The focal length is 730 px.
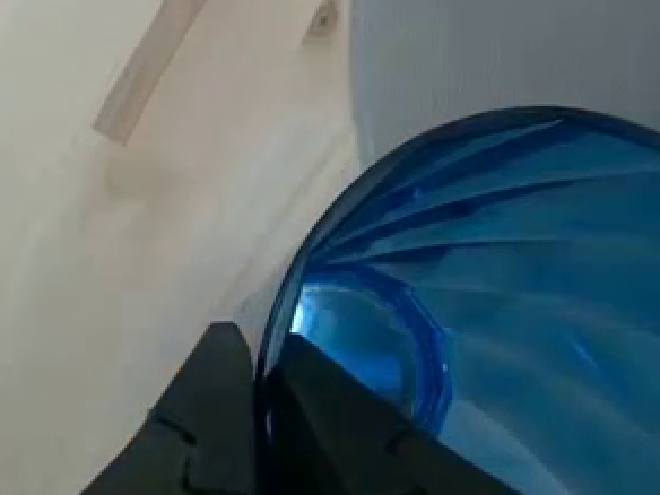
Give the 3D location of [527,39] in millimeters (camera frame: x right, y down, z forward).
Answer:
(71, -77, 285)

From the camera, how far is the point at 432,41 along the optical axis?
0.273m

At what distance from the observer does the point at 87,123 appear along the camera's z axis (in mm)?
234

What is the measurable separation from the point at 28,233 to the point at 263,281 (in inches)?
3.08

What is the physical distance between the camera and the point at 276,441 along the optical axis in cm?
8.9

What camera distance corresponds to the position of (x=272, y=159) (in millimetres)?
250

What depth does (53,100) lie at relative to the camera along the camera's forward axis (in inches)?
9.13

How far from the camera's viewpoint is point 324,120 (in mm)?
258

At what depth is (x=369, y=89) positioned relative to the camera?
0.865 feet

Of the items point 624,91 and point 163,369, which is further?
point 624,91

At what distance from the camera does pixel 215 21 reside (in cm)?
25.2

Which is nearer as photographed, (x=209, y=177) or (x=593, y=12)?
(x=209, y=177)

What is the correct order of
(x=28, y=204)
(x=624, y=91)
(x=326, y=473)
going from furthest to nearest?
1. (x=624, y=91)
2. (x=28, y=204)
3. (x=326, y=473)

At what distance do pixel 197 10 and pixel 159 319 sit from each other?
0.109 metres

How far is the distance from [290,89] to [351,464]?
0.202 m

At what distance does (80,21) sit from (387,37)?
0.109m

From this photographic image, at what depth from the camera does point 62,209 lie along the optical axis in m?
0.228

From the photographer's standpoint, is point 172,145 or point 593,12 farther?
point 593,12

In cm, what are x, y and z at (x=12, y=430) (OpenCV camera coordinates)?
(-9.8, 5.7, 21.4)

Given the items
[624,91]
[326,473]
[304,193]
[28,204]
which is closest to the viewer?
[326,473]

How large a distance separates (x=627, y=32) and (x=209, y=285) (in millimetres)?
187

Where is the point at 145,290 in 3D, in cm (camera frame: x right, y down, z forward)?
(-6.0, 1.4, 23.2)

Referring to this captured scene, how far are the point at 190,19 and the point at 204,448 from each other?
21.0 cm
